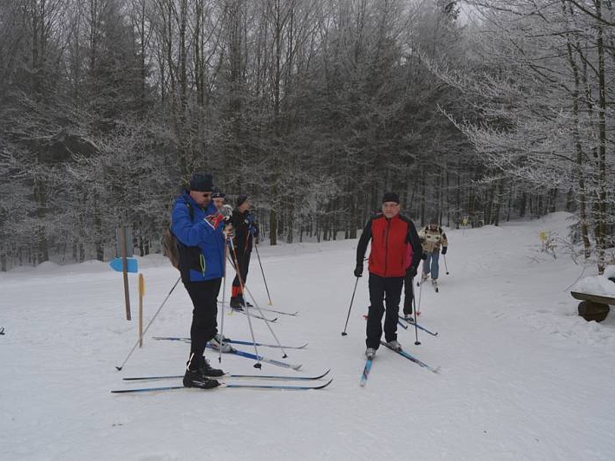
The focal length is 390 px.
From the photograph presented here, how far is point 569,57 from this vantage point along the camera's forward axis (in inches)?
319

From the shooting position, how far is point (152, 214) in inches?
700

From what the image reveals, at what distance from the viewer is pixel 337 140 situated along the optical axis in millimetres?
22273

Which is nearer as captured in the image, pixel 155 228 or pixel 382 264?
pixel 382 264

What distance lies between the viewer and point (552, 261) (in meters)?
12.6

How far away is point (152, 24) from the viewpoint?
18.4 metres

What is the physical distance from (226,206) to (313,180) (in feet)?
52.2

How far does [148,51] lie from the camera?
1974 cm

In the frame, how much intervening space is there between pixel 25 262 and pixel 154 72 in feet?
76.2

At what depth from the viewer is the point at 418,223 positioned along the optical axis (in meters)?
36.4

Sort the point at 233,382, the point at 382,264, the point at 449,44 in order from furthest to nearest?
the point at 449,44 → the point at 382,264 → the point at 233,382

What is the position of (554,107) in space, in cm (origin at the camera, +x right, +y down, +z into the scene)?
(530, -265, 849)

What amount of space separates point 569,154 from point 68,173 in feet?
61.8

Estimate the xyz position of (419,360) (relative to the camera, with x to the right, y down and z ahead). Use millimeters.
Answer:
(1481, 1722, 5193)

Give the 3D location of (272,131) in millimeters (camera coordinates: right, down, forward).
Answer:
(-1806, -5129, 19952)

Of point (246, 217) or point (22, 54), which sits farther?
point (22, 54)

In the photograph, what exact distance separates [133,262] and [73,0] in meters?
20.1

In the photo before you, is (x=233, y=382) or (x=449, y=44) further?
(x=449, y=44)

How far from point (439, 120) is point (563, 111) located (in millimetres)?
18398

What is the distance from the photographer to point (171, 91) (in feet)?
59.5

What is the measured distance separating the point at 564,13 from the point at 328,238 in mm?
21789

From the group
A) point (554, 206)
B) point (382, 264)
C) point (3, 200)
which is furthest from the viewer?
point (554, 206)

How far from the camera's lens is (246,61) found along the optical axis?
18959 mm
